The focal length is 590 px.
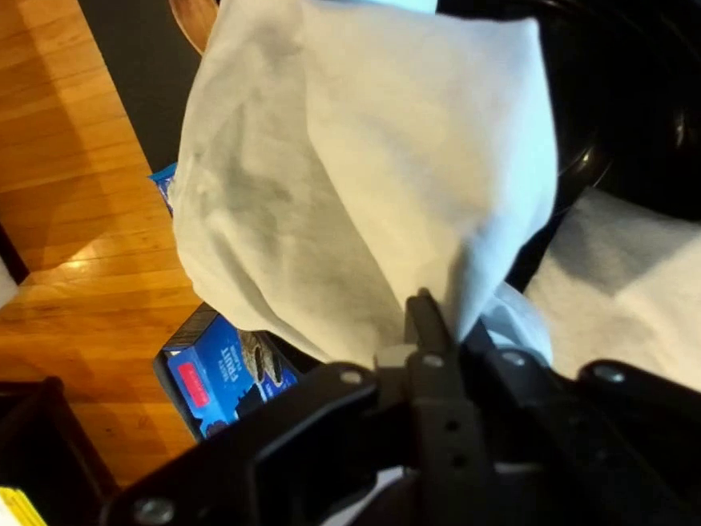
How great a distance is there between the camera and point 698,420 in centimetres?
10.7

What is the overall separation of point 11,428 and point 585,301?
223.1 centimetres

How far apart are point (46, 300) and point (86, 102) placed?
31.28 inches

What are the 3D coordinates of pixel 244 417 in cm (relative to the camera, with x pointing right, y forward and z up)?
(-1.9, 10.7, -2.8)

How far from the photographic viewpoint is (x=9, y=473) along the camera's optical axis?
1995 millimetres

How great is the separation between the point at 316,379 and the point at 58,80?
5.500ft

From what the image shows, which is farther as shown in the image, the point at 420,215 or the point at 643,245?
the point at 643,245

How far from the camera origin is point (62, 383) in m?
2.215

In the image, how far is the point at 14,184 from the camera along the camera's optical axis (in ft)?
5.776

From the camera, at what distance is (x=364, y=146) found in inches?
6.46

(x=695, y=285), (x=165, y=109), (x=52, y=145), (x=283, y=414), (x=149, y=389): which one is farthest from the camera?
(x=149, y=389)

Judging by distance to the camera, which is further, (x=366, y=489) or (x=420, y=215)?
(x=420, y=215)

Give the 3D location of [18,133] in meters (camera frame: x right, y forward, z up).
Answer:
(-0.949, 1.656, 0.369)

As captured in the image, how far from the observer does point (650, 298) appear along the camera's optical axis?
0.953 ft

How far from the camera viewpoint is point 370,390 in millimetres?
118

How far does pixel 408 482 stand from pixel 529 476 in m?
0.020

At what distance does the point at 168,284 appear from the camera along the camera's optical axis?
1.787 metres

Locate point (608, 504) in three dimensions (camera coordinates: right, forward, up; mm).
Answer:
(34, 79, -32)

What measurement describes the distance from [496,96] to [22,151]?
6.067 feet

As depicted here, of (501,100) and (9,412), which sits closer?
(501,100)

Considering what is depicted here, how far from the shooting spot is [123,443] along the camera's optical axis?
229.2 cm

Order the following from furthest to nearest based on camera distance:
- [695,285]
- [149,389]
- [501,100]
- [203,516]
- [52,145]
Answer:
[149,389], [52,145], [695,285], [501,100], [203,516]

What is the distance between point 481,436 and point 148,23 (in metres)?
0.589
